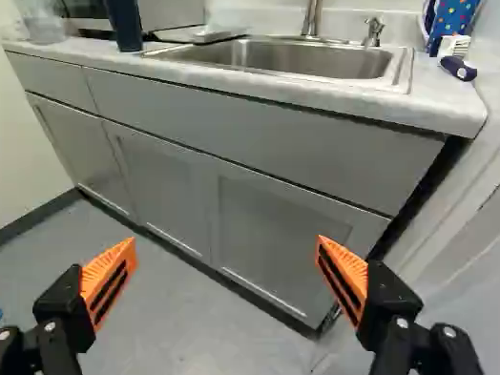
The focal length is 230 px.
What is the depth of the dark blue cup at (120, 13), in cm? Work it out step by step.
Physical size ≈ 7.6 cm
Opposite edges: (109, 16), (138, 10)
Size in the image = √((138 − 109)² + (16 − 10)²) = 30 px
Depth = focal length × physical size ÷ size in the image = 230 × 7.6 ÷ 30 = 58.3 cm
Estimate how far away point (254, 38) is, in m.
0.834
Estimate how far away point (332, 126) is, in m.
0.384
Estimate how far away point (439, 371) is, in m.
0.096
